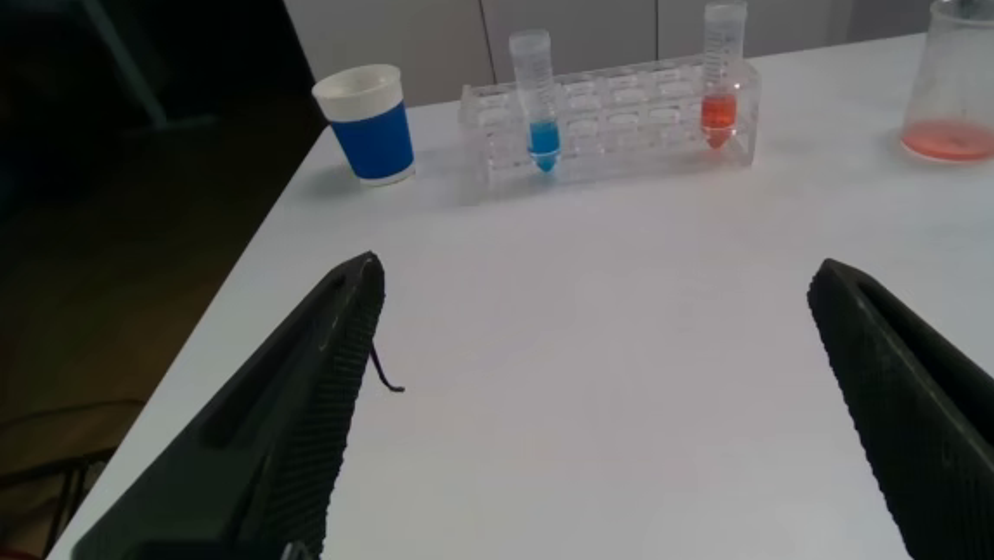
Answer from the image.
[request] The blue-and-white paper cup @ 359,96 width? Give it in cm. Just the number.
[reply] 6.4
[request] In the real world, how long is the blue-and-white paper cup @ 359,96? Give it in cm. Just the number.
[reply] 10.8
